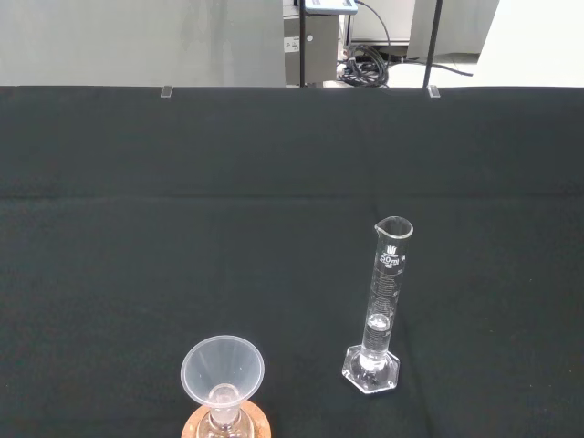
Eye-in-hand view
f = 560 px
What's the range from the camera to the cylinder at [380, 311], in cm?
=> 51.1 centimetres
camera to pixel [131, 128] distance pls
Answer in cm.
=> 93.5 centimetres
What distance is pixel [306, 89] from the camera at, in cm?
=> 105.1 centimetres
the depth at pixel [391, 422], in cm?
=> 53.9 centimetres
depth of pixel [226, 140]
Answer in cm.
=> 91.4 centimetres
